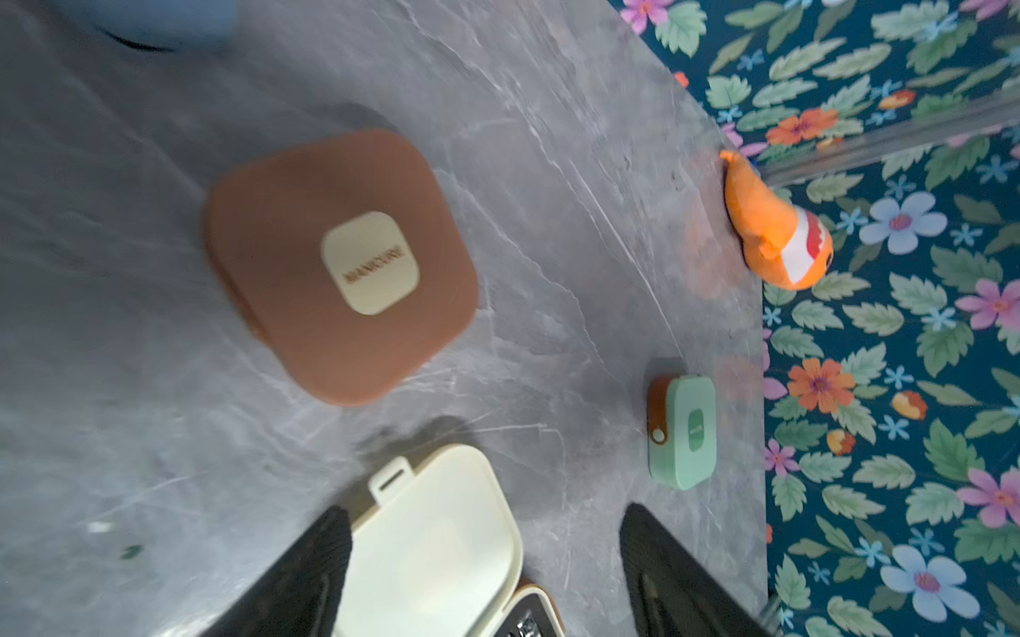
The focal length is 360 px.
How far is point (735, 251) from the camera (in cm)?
56.8
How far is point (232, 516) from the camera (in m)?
0.151
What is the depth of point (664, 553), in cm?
7.4
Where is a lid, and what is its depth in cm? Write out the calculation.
Pixel: (338, 253)
Edge pixels: (241, 312), (453, 220)
Apparent size = √((453 − 241)² + (312 − 220)²) = 231 px
Real size ≈ 10.5 cm
Depth = focal length × real size ÷ apparent size = 360 × 10.5 ÷ 231 = 16.4 cm
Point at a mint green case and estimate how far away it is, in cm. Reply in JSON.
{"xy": [681, 461], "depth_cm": 36.1}
